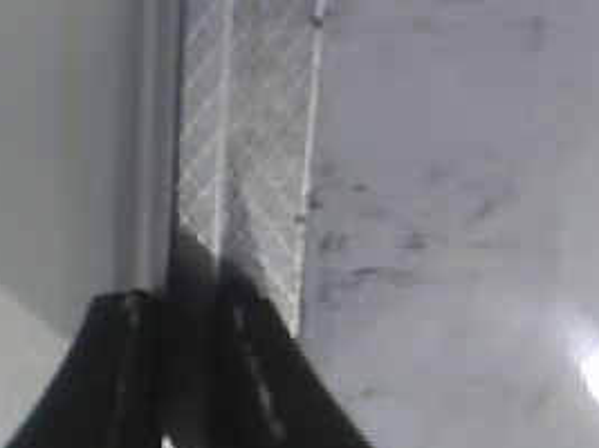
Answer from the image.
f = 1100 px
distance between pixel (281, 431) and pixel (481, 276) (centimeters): 6
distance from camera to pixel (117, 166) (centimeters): 13
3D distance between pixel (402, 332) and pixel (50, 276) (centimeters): 4
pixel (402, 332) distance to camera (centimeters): 14
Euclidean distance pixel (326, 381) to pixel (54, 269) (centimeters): 4
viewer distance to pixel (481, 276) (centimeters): 14
